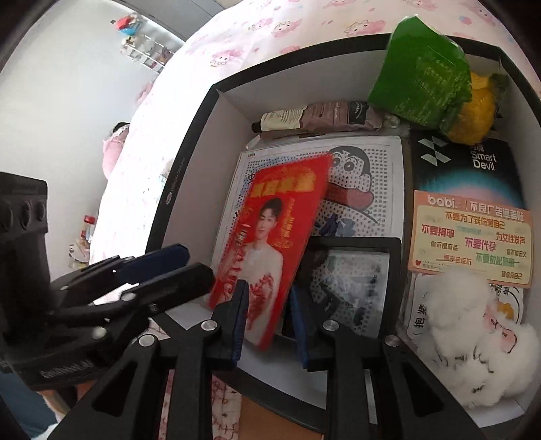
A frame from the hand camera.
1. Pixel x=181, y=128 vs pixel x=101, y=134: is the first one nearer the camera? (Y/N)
Y
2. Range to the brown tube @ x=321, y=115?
0.167 meters
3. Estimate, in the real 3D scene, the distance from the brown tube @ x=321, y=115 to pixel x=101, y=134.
2.390 meters
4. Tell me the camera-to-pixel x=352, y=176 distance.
0.142 meters
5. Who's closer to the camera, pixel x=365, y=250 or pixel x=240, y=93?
pixel x=365, y=250
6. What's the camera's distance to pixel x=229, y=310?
0.092 meters
